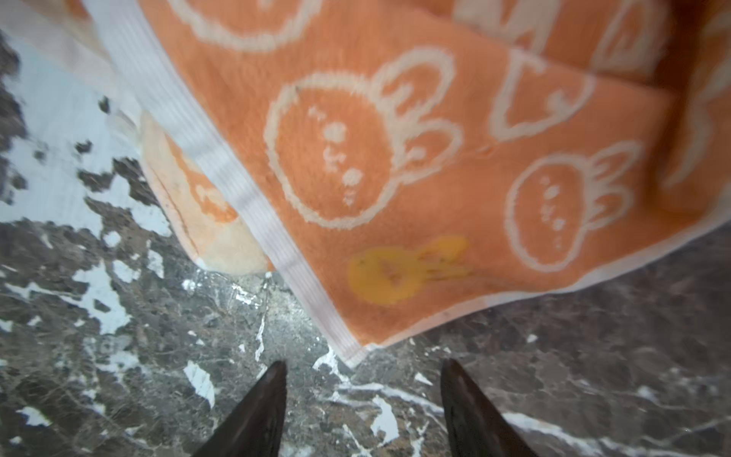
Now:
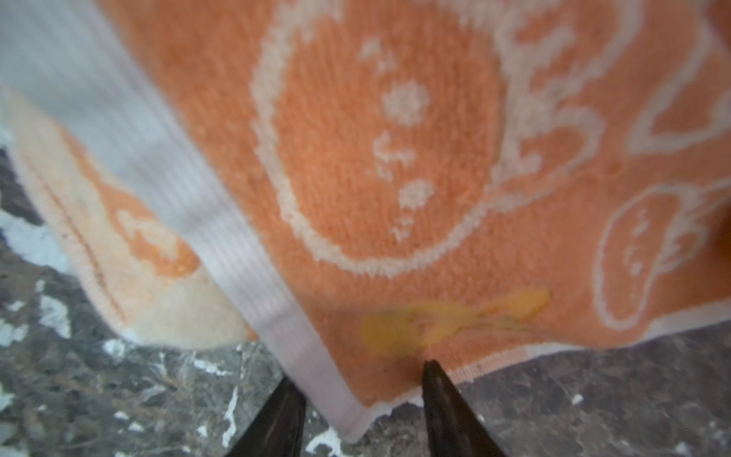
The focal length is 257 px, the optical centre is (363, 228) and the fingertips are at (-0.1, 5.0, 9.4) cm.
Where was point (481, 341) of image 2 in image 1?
[445, 293]
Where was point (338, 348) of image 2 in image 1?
[333, 291]
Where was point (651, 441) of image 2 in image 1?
[611, 382]
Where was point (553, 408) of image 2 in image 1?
[510, 345]
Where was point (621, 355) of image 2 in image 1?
[568, 300]
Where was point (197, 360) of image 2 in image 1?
[238, 295]
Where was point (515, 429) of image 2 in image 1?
[478, 362]
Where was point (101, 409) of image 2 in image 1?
[180, 328]
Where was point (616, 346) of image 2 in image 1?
[556, 290]
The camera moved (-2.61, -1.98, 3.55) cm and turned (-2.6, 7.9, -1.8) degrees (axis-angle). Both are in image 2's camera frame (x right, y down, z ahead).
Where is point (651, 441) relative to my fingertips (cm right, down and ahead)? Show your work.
Match in image 1: (611, 382)
Lens distortion: small
With the camera's turn undone = (611, 382) rotated by (2.6, -7.9, 1.8) degrees = (542, 357)
Disparity in x = 542 - 651 = -109 px
Pixels from centre = 542 - 363 = 179 px
Depth = (focal length * move right - pixels from centre * move ahead) / disparity = (257 * (-2.61) - 179 * 3.55) / (-109) = (-670.77 - 635.45) / (-109) = -1306.22 / (-109) = 12.0 cm
Right of the camera ~ 13.6 cm
Down from the camera ~ 9.4 cm
From the fingertips = (right, down, depth) - fingertips = (13.6, 9.4, 12.0) - (-0.1, 5.0, 9.4) = (13.7, 4.4, 2.6) cm
Between the fingers? no
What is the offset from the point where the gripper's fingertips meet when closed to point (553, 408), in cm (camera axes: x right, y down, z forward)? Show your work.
Match in image 1: (510, 345)
Lens distortion: small
With the camera's turn undone = (510, 345) rotated by (2.6, -7.9, 1.8) degrees = (461, 328)
Disparity in x = 461 - 553 = -92 px
Pixels from centre = 461 - 363 = 98 px
Depth = (focal length * move right - pixels from centre * move ahead) / disparity = (257 * (-2.61) - 98 * 3.55) / (-92) = (-670.77 - 347.9) / (-92) = -1018.67 / (-92) = 11.1 cm
Right of the camera ~ 8.2 cm
Down from the camera ~ 7.3 cm
From the fingertips = (right, down, depth) - fingertips = (8.2, 7.3, 11.1) - (-0.1, 5.0, 9.4) = (8.3, 2.3, 1.7) cm
Between the fingers? no
